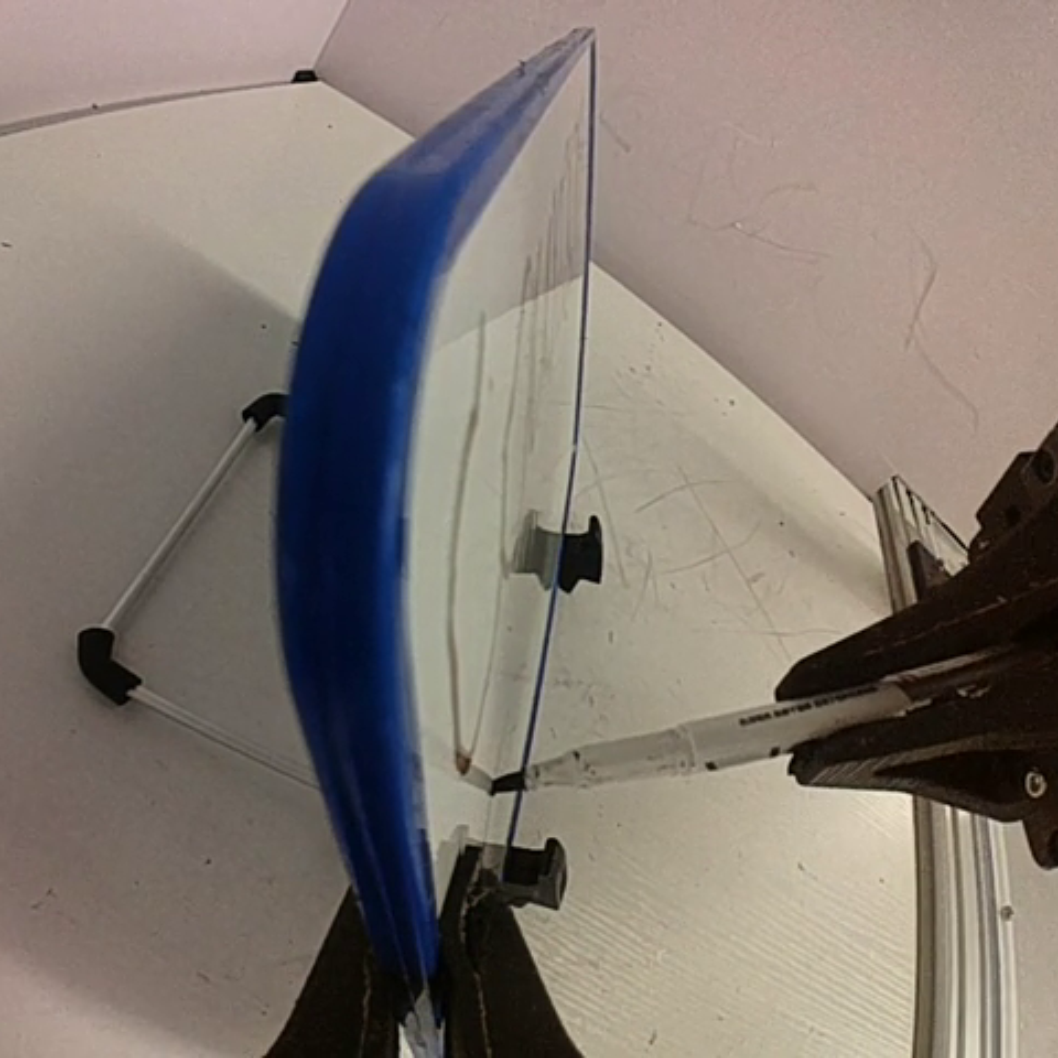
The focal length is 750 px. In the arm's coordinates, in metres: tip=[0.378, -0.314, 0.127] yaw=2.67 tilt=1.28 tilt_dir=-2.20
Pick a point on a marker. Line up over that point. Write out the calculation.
Marker: pixel (715, 743)
Where the gripper would land: (222, 997)
Error right in the image ≈ 0.048 m
Error up in the image ≈ 0.027 m
Image right, in the arm's axes = (cos(yaw), sin(yaw)) = (cos(2.67), sin(2.67)) = (-0.891, 0.454)
Image up, in the arm's axes = (-sin(yaw), cos(yaw)) = (-0.454, -0.891)
Move = error right * image right + error up * image up = 0.048 * (-0.891, 0.454) + 0.027 * (-0.454, -0.891) = (-0.055, -0.002) m
New position = tip + move = (0.378, -0.314) + (-0.055, -0.002) = (0.323, -0.316) m
Length of the move = sqrt((-0.055)^2 + (-0.002)^2) = 0.055 m
Lined up to begin with (within 0.02 m)? 0.055 >= 0.02, so no
